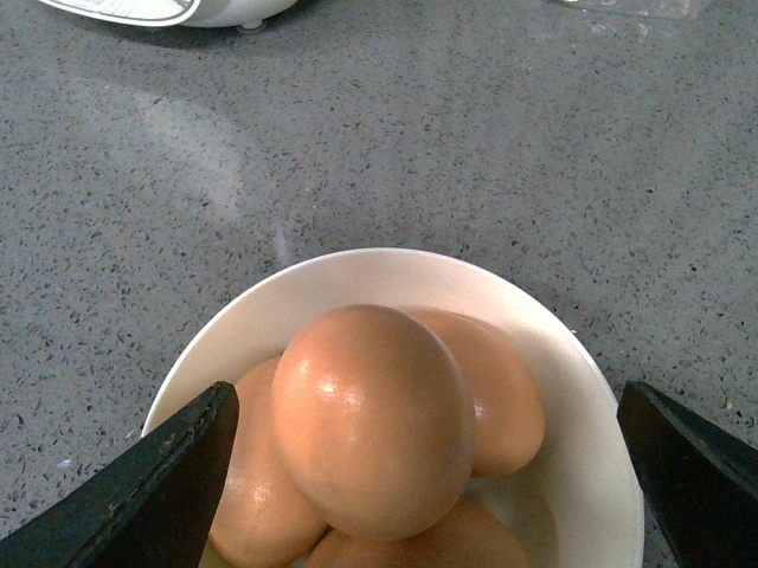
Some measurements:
### What's the fingertip-to-target distance if the target is the white bowl at (583, 404)? Roughly is fine.
Roughly 2 in.

### What's the range from the camera to the topmost egg at (373, 414)? Roughly is fine.
Somewhere near 3 in.

